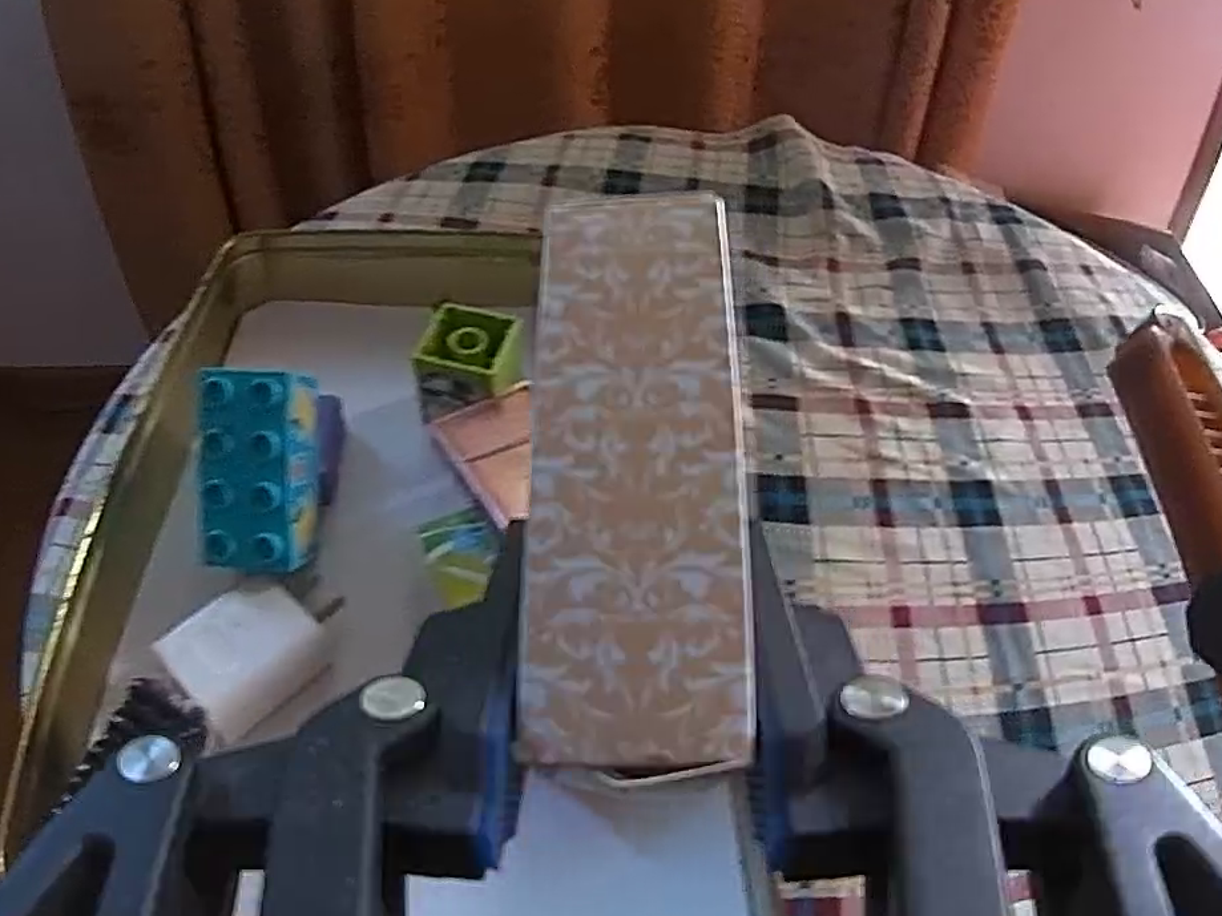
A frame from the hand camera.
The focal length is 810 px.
5 centimetres wide hole, the long patterned tan box pass or not
Answer yes or no.
=> Yes
